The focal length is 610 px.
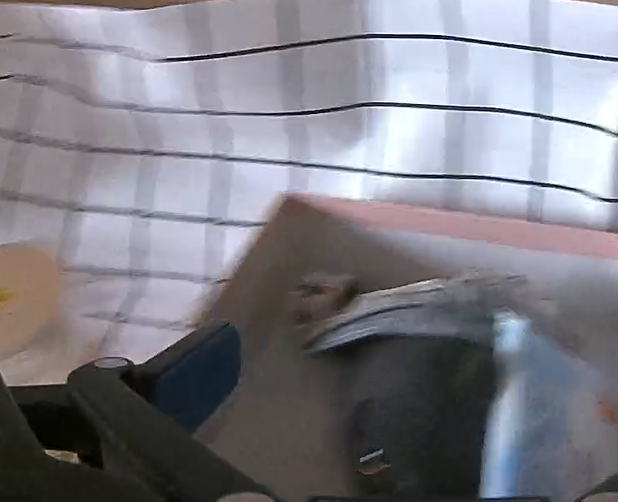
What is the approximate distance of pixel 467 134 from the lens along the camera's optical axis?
32.5cm

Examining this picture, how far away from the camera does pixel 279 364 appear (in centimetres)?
29.5

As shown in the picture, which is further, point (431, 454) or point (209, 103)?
point (209, 103)

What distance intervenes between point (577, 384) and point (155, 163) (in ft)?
0.91

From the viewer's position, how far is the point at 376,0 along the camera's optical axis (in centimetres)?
30.4

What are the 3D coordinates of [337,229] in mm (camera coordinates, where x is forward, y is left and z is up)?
(326, -15, 11)

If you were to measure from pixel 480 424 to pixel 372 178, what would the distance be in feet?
0.57

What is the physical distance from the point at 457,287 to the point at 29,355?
0.17 meters

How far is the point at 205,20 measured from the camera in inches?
12.03

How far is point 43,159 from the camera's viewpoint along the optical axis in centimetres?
38.6

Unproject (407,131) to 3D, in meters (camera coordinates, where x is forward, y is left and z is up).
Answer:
(0.338, -0.055, 0.067)

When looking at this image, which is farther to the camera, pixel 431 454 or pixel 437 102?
pixel 437 102

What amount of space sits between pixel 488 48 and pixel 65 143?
27.4cm

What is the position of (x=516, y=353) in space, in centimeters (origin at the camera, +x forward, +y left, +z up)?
(22.5, -7.8, -4.1)

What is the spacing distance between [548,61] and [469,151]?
7.0cm

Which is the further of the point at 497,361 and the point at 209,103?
the point at 209,103

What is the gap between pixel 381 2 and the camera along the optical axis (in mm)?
305

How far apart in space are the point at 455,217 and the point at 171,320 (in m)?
0.17

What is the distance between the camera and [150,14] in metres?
0.30

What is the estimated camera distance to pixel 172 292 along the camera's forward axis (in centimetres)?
36.4

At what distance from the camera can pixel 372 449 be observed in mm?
223
